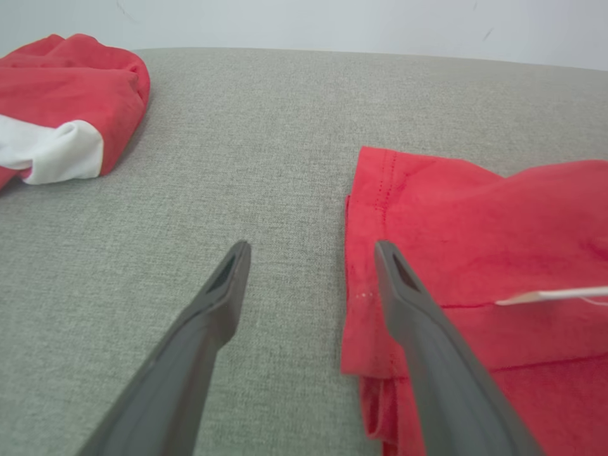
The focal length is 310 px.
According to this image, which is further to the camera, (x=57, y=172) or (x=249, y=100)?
(x=249, y=100)

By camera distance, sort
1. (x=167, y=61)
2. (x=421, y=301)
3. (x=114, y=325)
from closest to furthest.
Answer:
(x=421, y=301), (x=114, y=325), (x=167, y=61)

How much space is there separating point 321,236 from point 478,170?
0.288ft

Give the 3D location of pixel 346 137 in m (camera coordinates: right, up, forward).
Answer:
(0.028, 0.059, 0.203)

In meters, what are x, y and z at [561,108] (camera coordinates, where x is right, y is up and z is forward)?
(0.204, 0.095, 0.234)

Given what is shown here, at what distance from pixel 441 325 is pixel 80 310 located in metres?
0.147

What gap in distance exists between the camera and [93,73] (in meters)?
0.194

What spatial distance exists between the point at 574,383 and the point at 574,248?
54 millimetres

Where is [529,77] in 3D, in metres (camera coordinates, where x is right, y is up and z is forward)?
(0.213, 0.143, 0.283)

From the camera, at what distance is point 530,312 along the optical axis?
0.109 metres

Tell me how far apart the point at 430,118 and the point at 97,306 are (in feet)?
0.761

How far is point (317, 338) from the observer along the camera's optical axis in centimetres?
12.4

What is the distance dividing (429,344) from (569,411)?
3.23 inches

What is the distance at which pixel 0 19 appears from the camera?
1.621ft

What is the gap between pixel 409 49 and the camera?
0.500m

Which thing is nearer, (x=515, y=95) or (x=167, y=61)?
(x=515, y=95)

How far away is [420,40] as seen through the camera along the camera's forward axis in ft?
1.612

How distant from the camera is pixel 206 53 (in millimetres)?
344

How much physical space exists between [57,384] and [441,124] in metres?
0.256

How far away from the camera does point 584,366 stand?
0.108m

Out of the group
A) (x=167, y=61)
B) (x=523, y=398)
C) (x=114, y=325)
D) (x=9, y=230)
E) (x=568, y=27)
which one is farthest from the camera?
(x=568, y=27)

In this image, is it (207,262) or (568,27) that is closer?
(207,262)

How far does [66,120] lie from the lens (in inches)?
6.74
